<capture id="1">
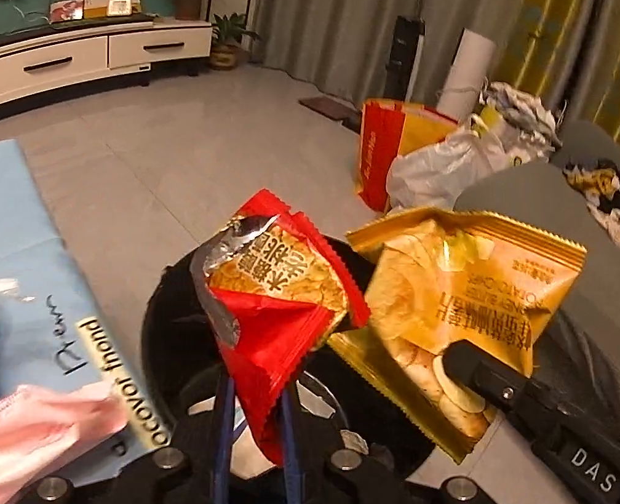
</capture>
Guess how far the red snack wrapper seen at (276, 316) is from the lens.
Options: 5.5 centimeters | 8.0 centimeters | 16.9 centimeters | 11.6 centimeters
11.6 centimeters
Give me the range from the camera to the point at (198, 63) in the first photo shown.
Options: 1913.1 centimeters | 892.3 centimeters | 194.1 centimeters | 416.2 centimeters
194.1 centimeters
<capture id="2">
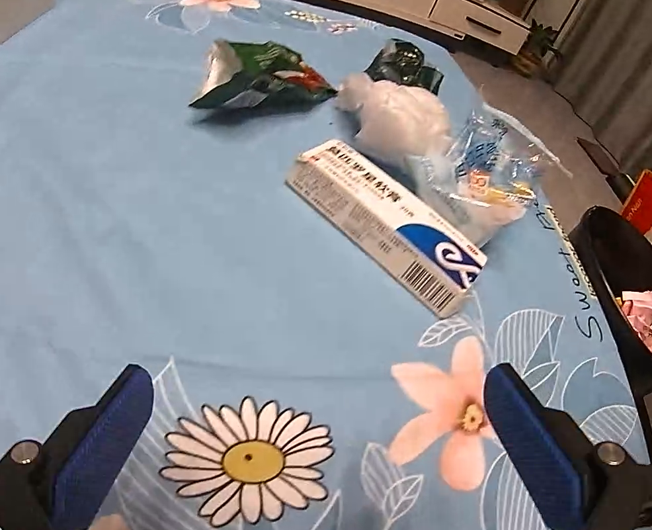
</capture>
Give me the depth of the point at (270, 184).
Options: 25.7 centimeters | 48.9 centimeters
25.7 centimeters
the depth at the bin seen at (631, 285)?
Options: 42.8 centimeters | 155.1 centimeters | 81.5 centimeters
42.8 centimeters
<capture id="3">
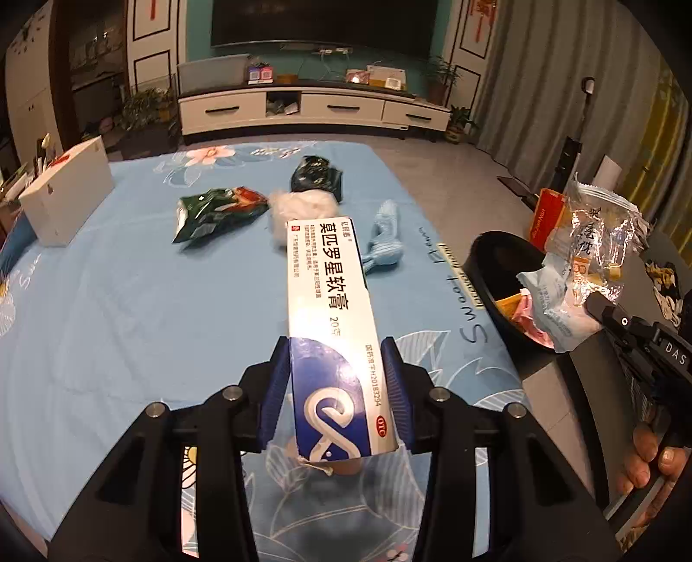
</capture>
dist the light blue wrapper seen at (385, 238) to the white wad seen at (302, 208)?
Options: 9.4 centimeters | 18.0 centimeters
9.4 centimeters
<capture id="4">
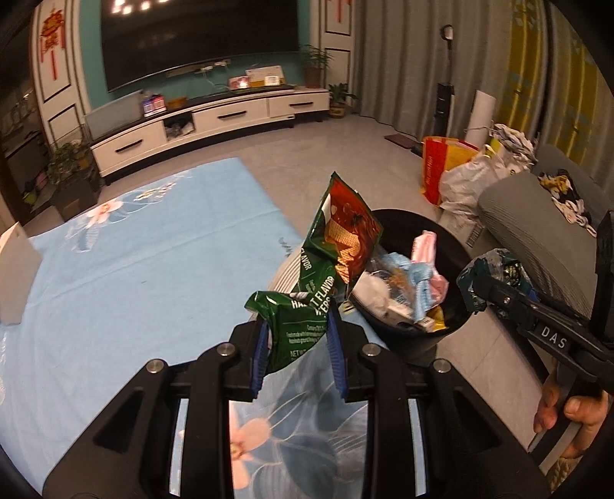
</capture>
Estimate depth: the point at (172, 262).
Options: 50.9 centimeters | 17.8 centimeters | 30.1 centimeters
30.1 centimeters
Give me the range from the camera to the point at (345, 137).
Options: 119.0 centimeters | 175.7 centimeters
175.7 centimeters
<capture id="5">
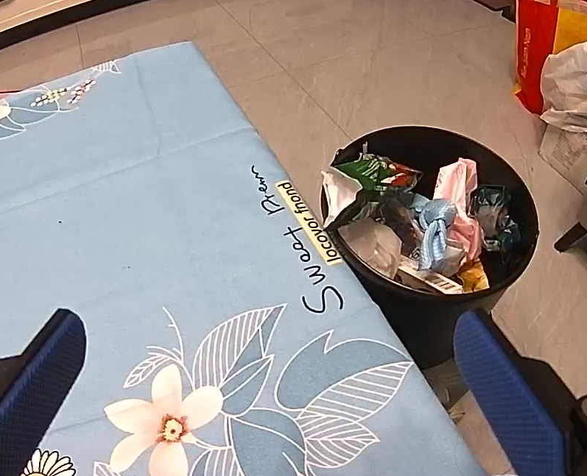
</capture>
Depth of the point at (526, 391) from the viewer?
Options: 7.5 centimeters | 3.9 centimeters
7.5 centimeters
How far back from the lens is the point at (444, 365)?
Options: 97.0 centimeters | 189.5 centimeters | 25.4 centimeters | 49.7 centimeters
49.7 centimeters
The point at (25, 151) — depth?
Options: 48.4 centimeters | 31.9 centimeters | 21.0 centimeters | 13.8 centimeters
48.4 centimeters
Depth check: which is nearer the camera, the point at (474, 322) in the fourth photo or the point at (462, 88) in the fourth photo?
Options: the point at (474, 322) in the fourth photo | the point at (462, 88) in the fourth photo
the point at (474, 322) in the fourth photo
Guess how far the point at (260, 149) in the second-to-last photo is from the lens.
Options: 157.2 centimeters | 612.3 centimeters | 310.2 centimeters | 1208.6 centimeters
157.2 centimeters
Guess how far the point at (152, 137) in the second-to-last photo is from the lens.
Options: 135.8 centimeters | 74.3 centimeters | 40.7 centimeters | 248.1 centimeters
135.8 centimeters
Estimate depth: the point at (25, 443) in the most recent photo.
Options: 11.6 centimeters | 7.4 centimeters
7.4 centimeters
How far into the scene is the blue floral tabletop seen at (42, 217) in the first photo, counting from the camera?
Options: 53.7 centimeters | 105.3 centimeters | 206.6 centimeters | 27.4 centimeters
27.4 centimeters
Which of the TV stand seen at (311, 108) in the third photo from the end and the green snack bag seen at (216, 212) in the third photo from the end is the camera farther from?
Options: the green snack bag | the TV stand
the TV stand
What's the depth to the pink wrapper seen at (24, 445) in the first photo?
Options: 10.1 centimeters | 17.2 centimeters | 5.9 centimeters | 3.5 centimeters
10.1 centimeters
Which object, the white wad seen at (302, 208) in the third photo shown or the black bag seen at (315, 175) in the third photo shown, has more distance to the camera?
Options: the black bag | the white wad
the black bag
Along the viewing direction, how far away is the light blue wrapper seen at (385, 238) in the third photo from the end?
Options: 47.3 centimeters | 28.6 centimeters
28.6 centimeters
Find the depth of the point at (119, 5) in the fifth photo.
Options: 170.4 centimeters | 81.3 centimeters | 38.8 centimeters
170.4 centimeters
